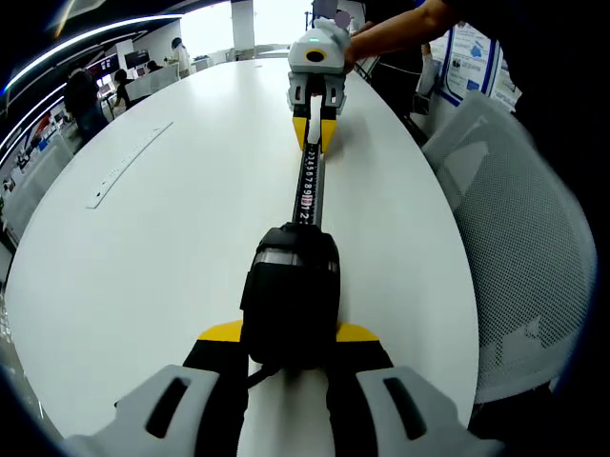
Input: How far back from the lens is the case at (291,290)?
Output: The distance from the camera to the case at (291,290) is 3.3 inches.
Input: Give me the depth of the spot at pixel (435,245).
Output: Along the camera's viewing axis, the spot at pixel (435,245) is 7.9 inches out.
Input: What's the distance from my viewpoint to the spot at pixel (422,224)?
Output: The depth of the spot at pixel (422,224) is 8.6 inches.
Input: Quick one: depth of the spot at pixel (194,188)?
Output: Looking through the camera, the spot at pixel (194,188) is about 9.4 inches away.
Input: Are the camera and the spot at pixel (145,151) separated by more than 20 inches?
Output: No.
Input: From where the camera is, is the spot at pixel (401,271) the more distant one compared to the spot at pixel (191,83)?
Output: No.
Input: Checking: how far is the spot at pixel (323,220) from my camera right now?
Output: The distance between the lens and the spot at pixel (323,220) is 8.5 inches.
